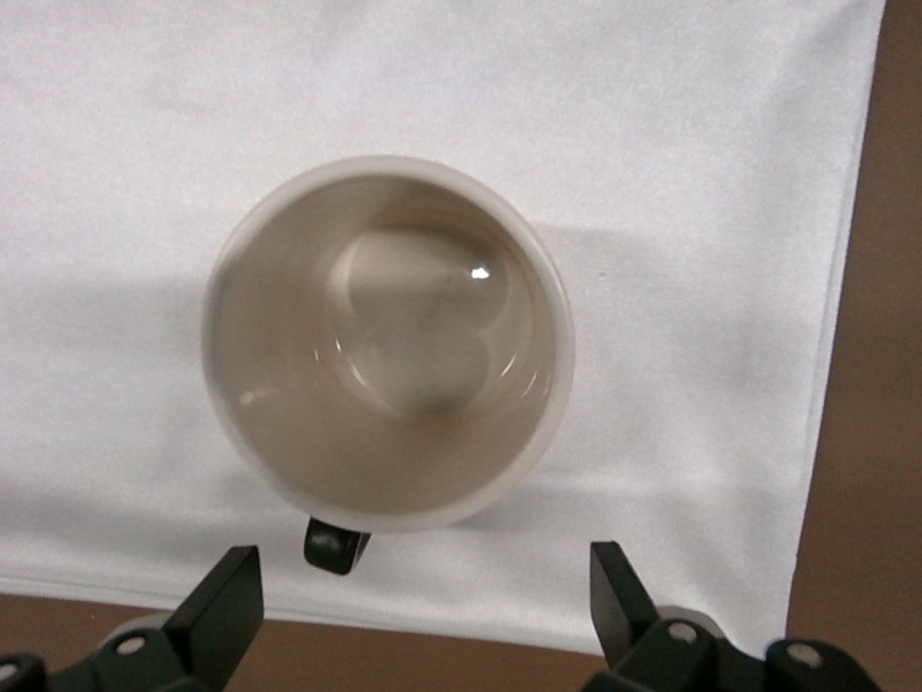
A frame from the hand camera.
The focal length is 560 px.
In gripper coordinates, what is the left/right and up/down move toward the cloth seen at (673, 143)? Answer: 8.8 centimeters to the right; 13.0 centimeters up
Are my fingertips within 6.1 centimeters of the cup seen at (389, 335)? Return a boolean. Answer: false
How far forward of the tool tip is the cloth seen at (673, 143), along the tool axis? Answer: 5.5 centimeters
